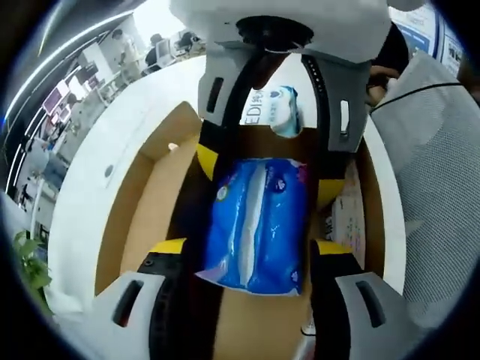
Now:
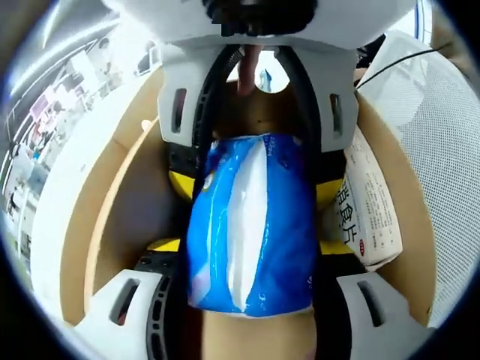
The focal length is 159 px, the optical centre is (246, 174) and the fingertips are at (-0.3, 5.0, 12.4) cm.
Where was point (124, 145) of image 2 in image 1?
[151, 158]
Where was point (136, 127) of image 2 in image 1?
[163, 147]
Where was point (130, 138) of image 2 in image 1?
[157, 153]
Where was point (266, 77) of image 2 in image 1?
[292, 93]
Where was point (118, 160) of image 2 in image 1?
[146, 173]
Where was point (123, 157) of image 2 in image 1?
[150, 170]
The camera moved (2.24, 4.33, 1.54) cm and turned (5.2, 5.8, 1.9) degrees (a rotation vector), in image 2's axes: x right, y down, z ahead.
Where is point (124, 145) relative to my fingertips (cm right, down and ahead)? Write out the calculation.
Match in image 1: (151, 158)
Lens distortion: too large to triangulate
Depth ≈ 18.4 cm
Right of the camera ≈ -18.4 cm
Down from the camera ≈ -4.2 cm
From the fingertips = (right, down, depth) − fingertips = (-18.4, -4.2, 18.4) − (-0.3, 5.0, 12.4) = (-18.1, -9.2, 6.0) cm
Would closing now pinch that exact spot? no
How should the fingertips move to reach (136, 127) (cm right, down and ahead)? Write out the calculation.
Match in image 1: (163, 147)
Lens distortion: too large to triangulate
Depth ≈ 16.7 cm
Right of the camera ≈ -14.7 cm
Down from the camera ≈ -6.1 cm
From the fingertips = (right, down, depth) − fingertips = (-14.7, -6.1, 16.7) − (-0.3, 5.0, 12.4) = (-14.4, -11.1, 4.3) cm
Would closing now pinch that exact spot? no
